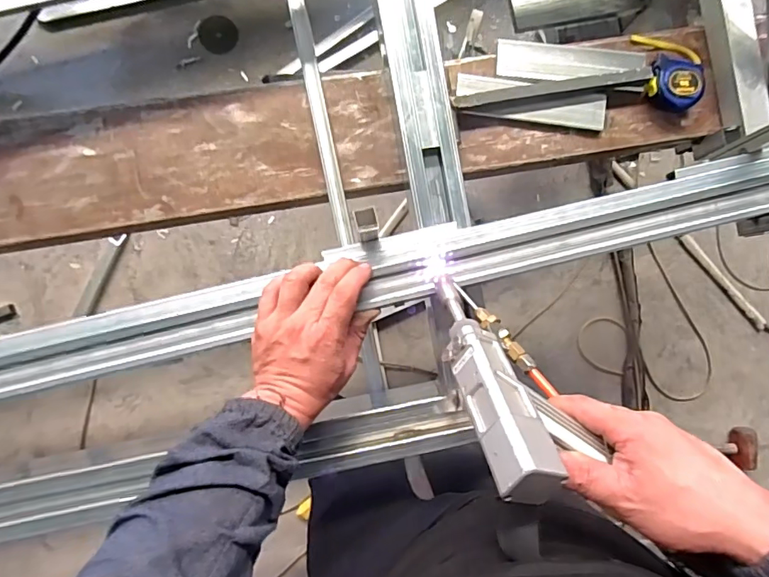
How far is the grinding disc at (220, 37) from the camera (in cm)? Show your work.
Opposite edges: (196, 34), (239, 34)
Real size ≈ 10.6 cm
Size in the image = 239 − 196 = 43 px
Focal length ≈ 500 px
Depth = focal length × real size ÷ size in the image = 500 × 10.6 ÷ 43 = 123.3 cm
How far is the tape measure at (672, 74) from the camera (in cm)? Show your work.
Opposite edges: (667, 41), (667, 112)
Real size ≈ 9.4 cm
Size in the image = 112 − 41 = 71 px
Depth = focal length × real size ÷ size in the image = 500 × 9.4 ÷ 71 = 66.2 cm
